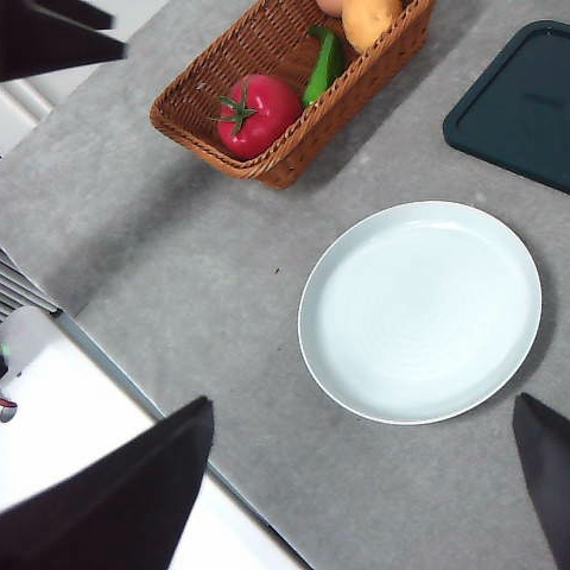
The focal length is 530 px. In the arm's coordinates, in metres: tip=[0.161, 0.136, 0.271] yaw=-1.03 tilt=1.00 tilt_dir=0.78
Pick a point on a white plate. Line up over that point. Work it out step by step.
White plate: pixel (422, 312)
Spot straight below the gripper: (505, 555)
Error right in the image ≈ -0.037 m
Error up in the image ≈ 0.164 m
Image right, in the arm's axes = (cos(yaw), sin(yaw)) = (cos(-1.03), sin(-1.03)) = (0.515, -0.857)
Image up, in the arm's axes = (-sin(yaw), cos(yaw)) = (0.857, 0.515)
Move = error right * image right + error up * image up = -0.037 * (0.515, -0.857) + 0.164 * (0.857, 0.515) = (0.121, 0.116) m
Target = tip + move = (0.161, 0.136) + (0.121, 0.116) = (0.282, 0.252) m
Distance to move = sqrt(0.121^2 + 0.116^2) = 0.168 m
Lined up before the move (within 0.02 m)? 0.168 >= 0.02, so no
